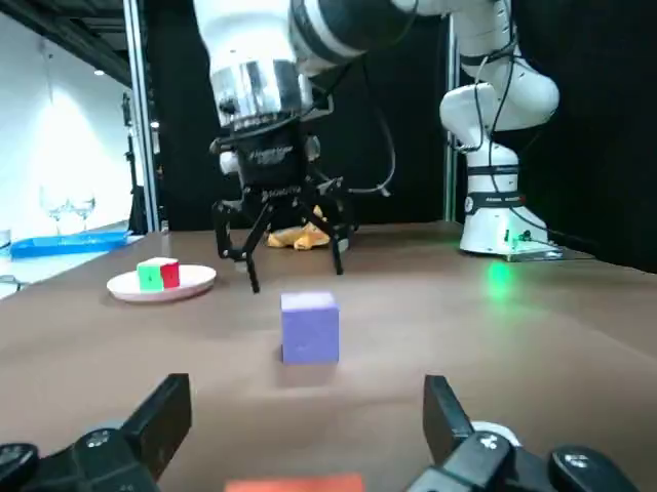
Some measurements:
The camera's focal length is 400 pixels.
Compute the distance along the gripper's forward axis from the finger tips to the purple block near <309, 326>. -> 10.0 in.
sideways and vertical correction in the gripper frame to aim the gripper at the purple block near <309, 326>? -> Left: 0.7 in, down: 2.4 in.
